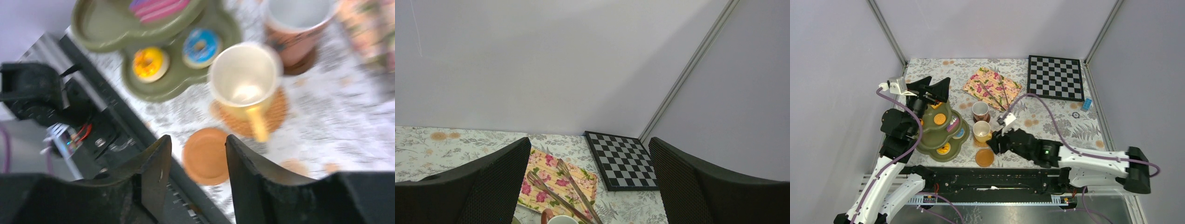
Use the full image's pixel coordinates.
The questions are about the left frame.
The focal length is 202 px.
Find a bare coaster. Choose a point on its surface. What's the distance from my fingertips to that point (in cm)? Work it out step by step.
Where the fingertips would meet: pixel (198, 139), depth ≈ 14.9 cm
Bare coaster: pixel (205, 156), depth ≈ 32.4 cm
Ahead = object depth - fingertip depth = 32.4 - 14.9 = 17.5 cm
Right of the fingertips ≈ 1.1 cm
Down from the fingertips ≈ 5.0 cm
Total distance = √(ahead² + right² + down²) = √(17.5² + 1.1² + 5.0²) = 18.2 cm
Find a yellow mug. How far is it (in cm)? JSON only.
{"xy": [244, 77], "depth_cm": 30.9}
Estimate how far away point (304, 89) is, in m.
0.314
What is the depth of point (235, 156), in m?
0.110
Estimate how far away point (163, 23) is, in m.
0.241
